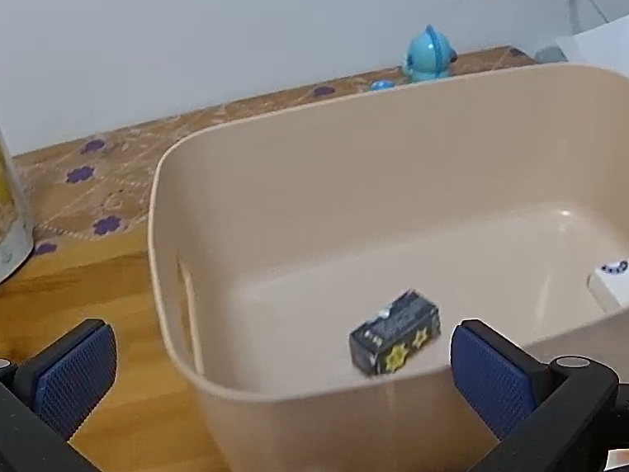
- the beige bin depth from viewpoint: 0.407 meters
- the small dark box depth from viewpoint: 0.327 meters
- the small dark box maximum length: 0.056 meters
